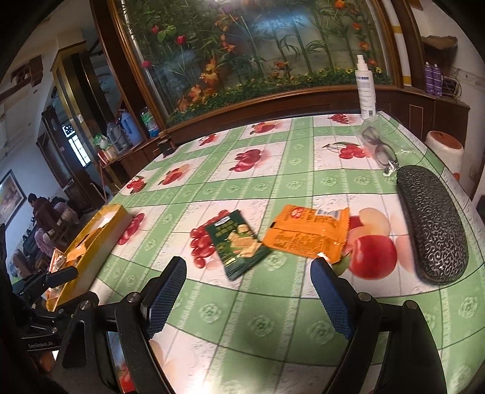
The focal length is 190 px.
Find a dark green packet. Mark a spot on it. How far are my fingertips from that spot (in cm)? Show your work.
Where the fingertips would meet: at (249, 260), depth ≈ 12.9 cm
Dark green packet: at (238, 246), depth ≈ 20.0 cm
Ahead = object depth − fingertip depth = 20.0 − 12.9 = 7.1 cm
Right of the fingertips ≈ -1.1 cm
Down from the fingertips ≈ 0.5 cm
Distance = √(ahead² + right² + down²) = √(7.1² + (-1.1)² + 0.5²) = 7.2 cm
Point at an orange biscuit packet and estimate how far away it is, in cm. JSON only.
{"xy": [310, 233], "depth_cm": 17.8}
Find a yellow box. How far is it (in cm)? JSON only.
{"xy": [113, 219], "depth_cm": 30.4}
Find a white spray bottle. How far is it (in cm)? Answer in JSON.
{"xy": [366, 89], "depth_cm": 30.6}
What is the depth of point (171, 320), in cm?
16.1
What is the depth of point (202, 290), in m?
0.181
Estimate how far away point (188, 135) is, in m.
1.344
